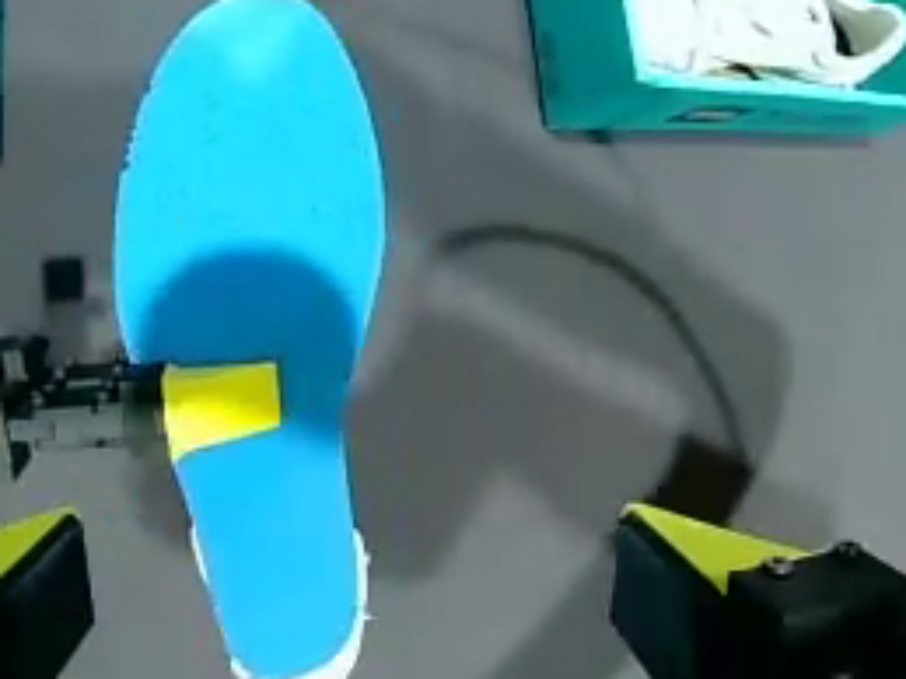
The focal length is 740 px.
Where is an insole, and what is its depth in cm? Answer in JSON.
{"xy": [246, 246], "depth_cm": 23.4}
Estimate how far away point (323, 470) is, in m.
0.25
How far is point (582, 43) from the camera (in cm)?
46.4
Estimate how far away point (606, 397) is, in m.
0.54
